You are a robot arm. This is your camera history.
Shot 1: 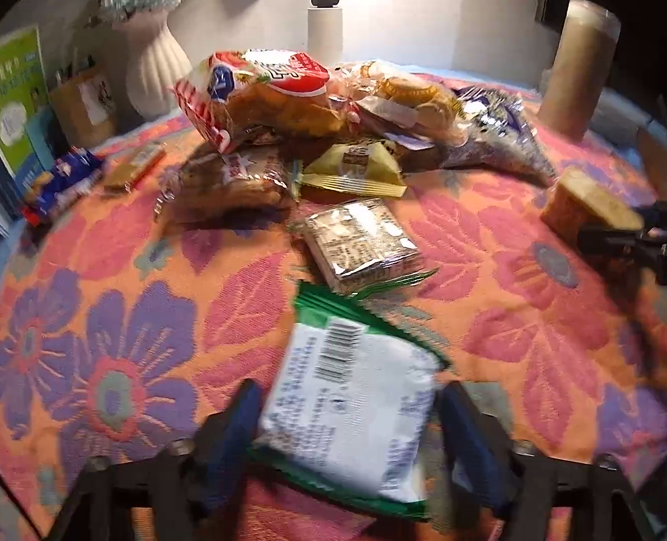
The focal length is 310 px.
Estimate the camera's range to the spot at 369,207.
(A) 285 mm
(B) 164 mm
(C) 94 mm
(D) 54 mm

B

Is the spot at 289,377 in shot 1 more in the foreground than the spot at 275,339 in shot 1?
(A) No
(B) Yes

B

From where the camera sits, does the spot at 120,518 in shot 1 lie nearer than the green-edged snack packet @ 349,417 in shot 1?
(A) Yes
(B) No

A

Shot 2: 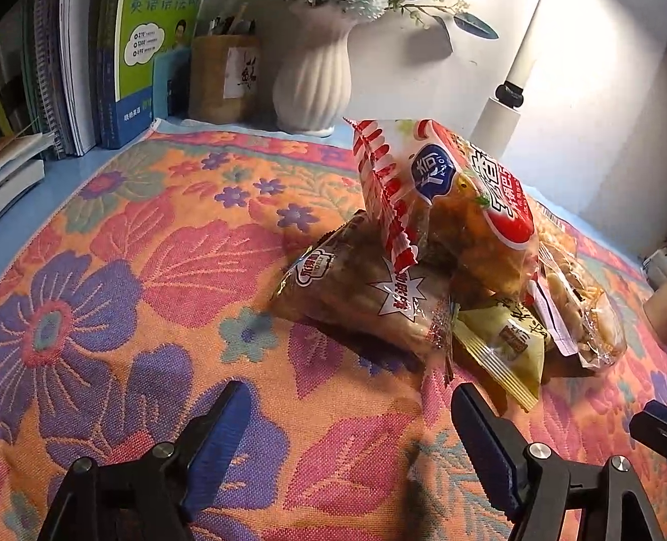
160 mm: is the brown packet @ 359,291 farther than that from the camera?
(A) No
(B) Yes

A

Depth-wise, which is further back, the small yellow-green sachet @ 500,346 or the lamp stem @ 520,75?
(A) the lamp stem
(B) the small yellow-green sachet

A

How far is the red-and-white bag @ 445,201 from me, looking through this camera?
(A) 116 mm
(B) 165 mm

A

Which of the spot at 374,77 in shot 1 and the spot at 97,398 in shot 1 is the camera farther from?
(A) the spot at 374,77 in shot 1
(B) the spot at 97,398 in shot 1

A

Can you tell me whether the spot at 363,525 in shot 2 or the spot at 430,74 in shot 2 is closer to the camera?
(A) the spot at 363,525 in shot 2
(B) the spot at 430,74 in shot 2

A

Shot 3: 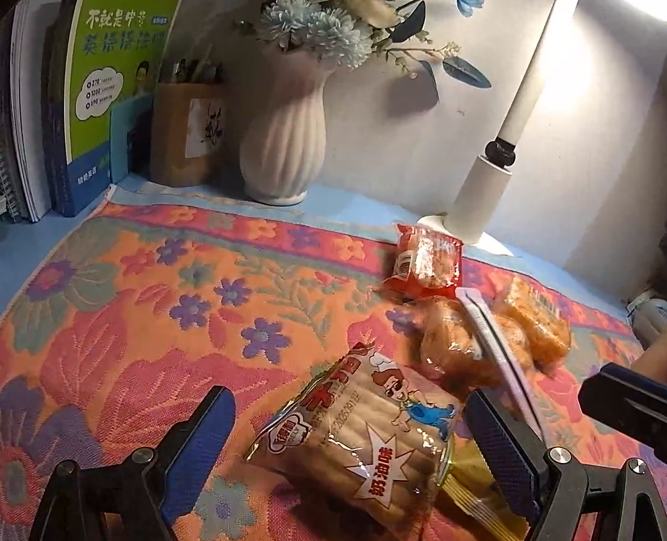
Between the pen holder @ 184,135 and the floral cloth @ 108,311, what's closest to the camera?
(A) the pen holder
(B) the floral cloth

B

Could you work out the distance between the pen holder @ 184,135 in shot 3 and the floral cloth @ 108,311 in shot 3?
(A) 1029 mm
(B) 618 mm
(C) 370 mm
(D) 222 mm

D

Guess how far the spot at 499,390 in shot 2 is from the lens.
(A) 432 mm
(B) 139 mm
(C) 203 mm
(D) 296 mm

B

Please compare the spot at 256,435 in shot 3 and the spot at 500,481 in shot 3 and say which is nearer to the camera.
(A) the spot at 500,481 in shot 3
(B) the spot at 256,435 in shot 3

A

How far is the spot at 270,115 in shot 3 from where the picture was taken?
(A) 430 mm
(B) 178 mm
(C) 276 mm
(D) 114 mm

C

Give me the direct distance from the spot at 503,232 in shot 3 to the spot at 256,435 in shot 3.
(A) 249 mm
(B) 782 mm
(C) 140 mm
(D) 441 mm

D

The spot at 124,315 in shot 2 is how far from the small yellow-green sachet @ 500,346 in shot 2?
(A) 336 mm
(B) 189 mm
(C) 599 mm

B

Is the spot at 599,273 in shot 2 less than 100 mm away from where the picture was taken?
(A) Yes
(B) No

B

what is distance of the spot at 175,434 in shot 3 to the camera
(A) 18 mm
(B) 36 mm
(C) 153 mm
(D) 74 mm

D

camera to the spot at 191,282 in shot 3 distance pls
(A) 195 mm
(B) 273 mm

A

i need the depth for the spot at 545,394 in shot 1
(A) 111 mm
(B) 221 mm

A

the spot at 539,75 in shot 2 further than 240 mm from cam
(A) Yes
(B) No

A

